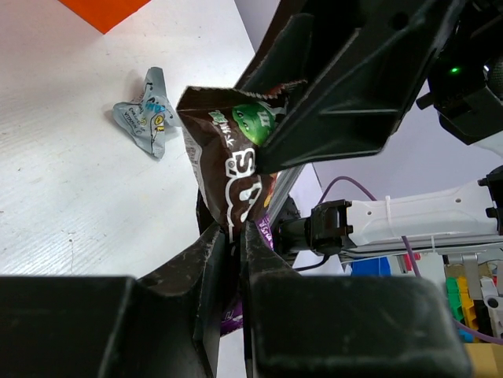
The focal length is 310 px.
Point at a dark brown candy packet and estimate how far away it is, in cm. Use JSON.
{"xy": [228, 122], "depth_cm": 11.7}
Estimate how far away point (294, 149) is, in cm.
13.4
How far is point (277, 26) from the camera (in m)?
0.15
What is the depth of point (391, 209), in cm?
47.4
